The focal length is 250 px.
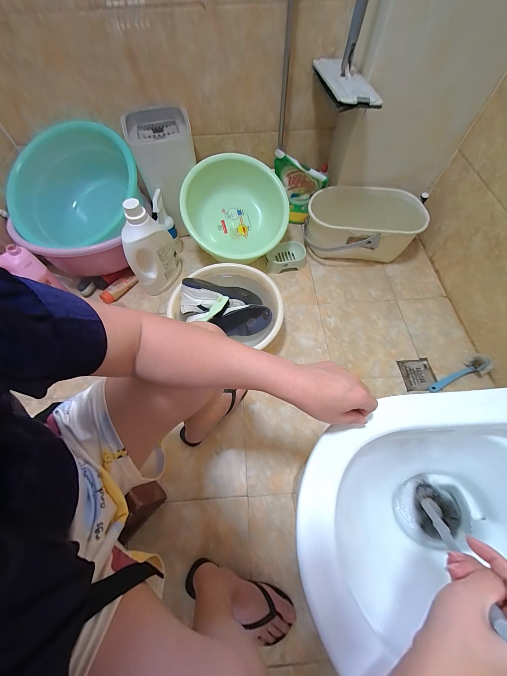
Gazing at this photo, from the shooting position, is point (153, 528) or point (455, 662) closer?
point (455, 662)

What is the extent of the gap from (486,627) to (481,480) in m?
0.345

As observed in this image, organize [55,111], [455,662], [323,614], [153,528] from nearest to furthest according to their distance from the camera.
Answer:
[455,662] → [323,614] → [153,528] → [55,111]

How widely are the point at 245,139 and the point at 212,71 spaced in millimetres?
205

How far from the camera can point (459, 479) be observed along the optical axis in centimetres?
47.7

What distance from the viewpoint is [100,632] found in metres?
0.292

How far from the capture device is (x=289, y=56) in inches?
30.89

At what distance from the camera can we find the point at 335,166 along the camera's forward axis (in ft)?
3.092

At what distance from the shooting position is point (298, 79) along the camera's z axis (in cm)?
80.4

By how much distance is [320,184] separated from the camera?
93.4 centimetres

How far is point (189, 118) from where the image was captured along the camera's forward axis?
858 millimetres

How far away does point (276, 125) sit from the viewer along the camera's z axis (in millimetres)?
904

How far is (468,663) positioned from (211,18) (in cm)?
121.5

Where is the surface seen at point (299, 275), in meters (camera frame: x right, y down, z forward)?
(0.181, -0.245, 0.975)

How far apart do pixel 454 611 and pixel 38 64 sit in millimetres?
1321

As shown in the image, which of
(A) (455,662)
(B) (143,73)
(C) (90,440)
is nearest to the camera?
(A) (455,662)

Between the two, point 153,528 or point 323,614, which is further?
point 153,528

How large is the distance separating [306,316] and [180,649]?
0.800 m

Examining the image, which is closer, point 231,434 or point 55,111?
point 231,434

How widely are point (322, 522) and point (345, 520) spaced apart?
0.088 metres

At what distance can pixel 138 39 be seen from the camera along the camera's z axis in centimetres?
59.3

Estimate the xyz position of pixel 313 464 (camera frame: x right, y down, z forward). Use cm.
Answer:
(8.2, 17.4, 34.1)

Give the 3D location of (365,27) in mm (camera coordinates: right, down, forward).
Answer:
(288, -800, 641)
